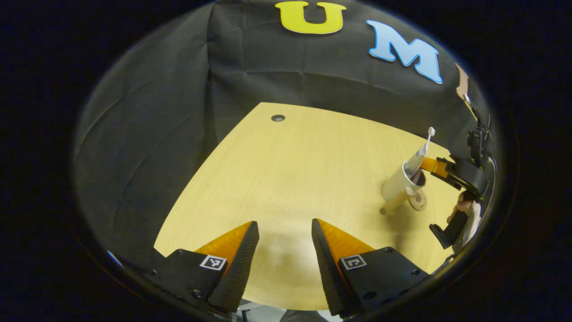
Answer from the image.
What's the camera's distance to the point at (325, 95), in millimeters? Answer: around 602 mm
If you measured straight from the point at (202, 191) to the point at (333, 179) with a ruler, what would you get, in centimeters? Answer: around 33.7 cm
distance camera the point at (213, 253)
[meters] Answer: around 0.075 m
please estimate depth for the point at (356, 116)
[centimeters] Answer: around 61.6 cm
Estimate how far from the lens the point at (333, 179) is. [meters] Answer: around 0.344 m
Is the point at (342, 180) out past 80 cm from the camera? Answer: no
